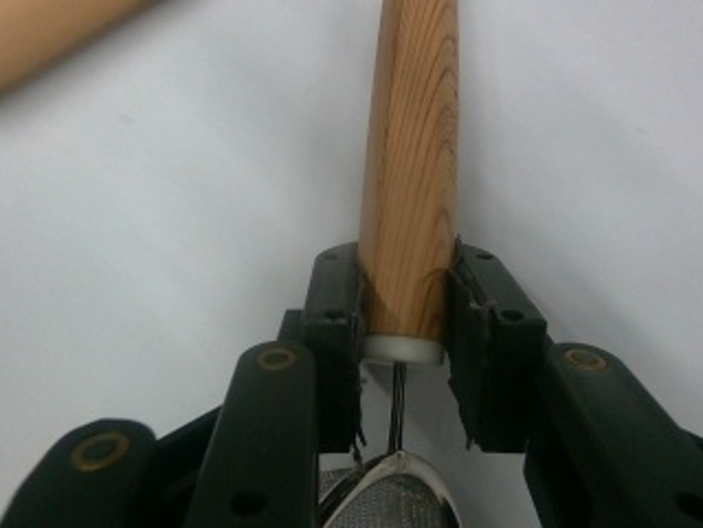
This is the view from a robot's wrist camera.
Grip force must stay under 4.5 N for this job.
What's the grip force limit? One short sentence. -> The grip force limit is 4.5 N.
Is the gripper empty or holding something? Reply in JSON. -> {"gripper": "holding something"}
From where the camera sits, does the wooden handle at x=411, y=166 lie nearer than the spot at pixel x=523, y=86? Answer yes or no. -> yes
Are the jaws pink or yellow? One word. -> Black
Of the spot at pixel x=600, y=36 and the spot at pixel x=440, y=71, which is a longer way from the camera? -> the spot at pixel x=600, y=36
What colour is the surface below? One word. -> White
